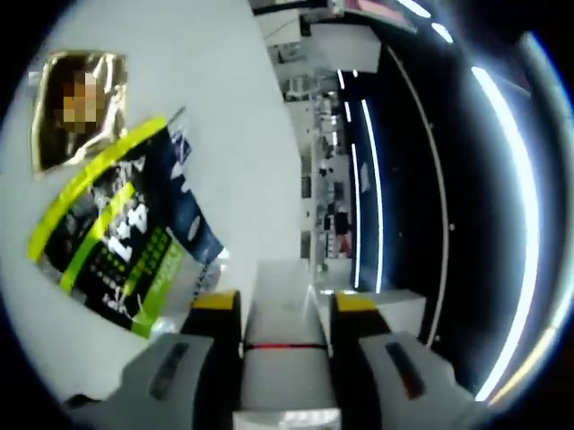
In this image, is the spot at <305, 144> over 500 centimeters away from the camera? no
How far back from the lens is the spot at <152, 87>? 8.6 centimeters
how much further back is the spot at <354, 194> compared to the spot at <289, 90> 212.4 centimeters
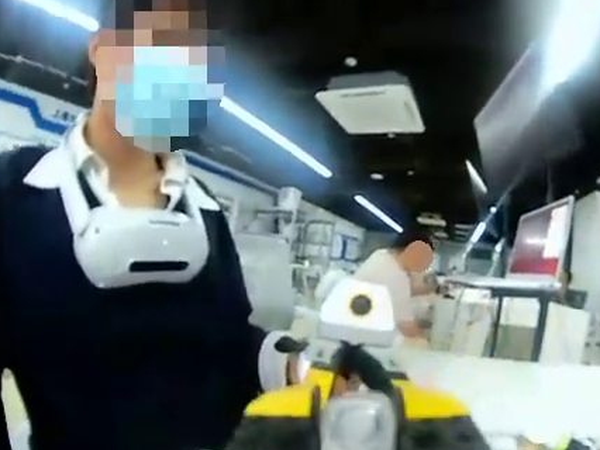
In this image, is the spot at <378, 106> over 200 centimeters away from the camera? yes
How far back from the lens is the spot at <261, 241>? 165.4 centimeters
how much further back is the spot at <309, 149> compared to the spot at <545, 435> 450.1 centimeters
